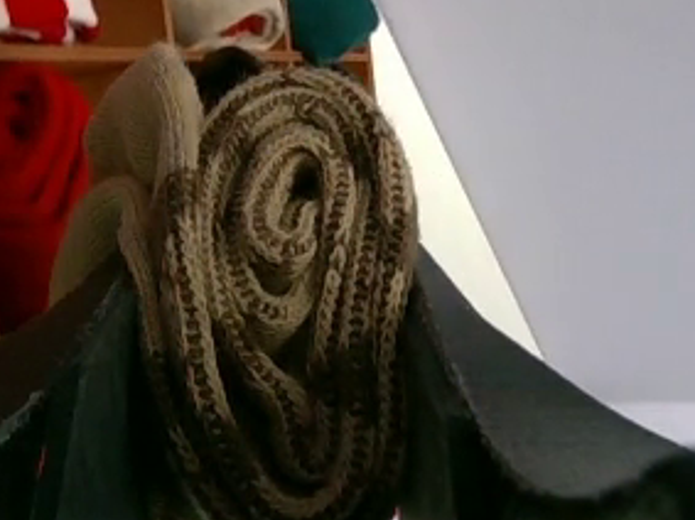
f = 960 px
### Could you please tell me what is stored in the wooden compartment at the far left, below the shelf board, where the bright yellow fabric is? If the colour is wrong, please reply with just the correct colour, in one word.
Red

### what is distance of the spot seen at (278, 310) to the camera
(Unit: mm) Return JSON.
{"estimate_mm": 121}

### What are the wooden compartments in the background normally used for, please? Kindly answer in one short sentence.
They are normally used for storing and organising items.

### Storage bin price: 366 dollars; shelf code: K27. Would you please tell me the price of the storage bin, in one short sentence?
The storage bin costs 366 dollars.

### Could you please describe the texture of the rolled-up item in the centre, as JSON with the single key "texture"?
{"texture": "ribbed knit"}

